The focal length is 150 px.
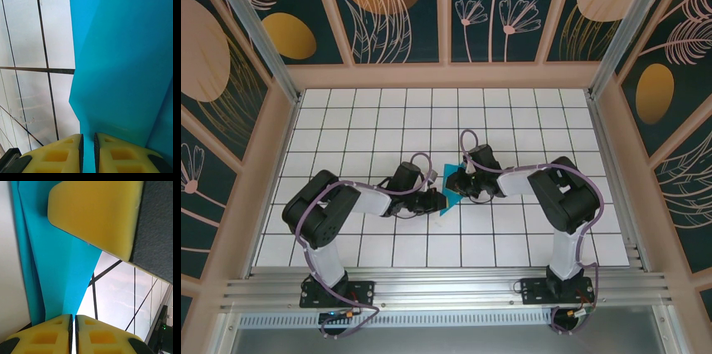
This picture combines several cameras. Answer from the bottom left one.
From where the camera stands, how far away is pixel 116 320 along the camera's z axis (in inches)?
6.91

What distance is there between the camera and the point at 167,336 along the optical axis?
0.375 metres

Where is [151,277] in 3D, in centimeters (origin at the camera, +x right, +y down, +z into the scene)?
(12.4, 2.0, 30.1)

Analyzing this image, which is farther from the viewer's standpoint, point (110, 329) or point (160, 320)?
point (160, 320)

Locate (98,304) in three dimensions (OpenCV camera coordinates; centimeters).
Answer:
(1.0, 3.3, 13.7)

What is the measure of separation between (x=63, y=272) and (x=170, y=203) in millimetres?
63

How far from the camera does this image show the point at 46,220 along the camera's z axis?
2.95 inches

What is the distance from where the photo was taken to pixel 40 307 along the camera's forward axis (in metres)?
0.081

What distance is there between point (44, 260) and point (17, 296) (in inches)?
0.87

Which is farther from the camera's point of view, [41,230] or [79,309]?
[79,309]

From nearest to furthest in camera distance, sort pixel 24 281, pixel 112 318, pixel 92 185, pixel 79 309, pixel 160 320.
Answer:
pixel 92 185
pixel 24 281
pixel 79 309
pixel 112 318
pixel 160 320

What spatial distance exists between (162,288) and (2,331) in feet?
1.401

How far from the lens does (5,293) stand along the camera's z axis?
0.064 m

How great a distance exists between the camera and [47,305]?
3.31 inches

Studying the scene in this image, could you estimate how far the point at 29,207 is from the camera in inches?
2.63

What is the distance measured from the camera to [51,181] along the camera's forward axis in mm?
73

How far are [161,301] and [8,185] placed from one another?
1.488 feet

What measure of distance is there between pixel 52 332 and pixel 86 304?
53 millimetres

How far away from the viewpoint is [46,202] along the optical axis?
0.073m

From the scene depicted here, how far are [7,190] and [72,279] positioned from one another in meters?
0.062

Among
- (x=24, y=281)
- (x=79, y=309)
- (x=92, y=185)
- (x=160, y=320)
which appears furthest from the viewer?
(x=160, y=320)

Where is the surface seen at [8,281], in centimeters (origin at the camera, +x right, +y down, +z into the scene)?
(-3.5, 0.6, 6.5)

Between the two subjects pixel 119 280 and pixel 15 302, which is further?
pixel 119 280
